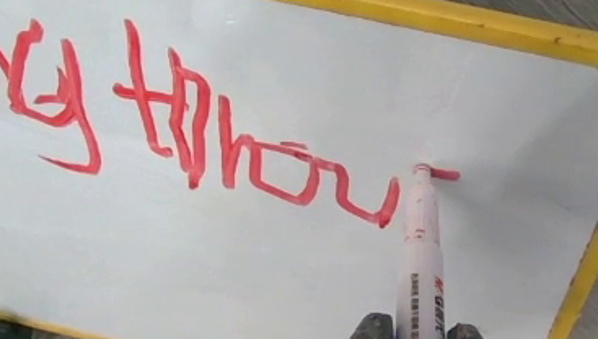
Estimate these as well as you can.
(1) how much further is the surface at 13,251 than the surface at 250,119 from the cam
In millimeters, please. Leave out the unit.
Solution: 95
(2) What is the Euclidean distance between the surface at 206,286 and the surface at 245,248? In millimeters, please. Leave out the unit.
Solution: 35
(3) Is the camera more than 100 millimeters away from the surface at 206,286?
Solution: Yes
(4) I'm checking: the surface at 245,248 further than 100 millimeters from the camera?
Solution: Yes
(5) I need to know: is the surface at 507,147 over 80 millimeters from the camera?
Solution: Yes
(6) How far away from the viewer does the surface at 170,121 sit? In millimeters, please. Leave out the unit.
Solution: 198
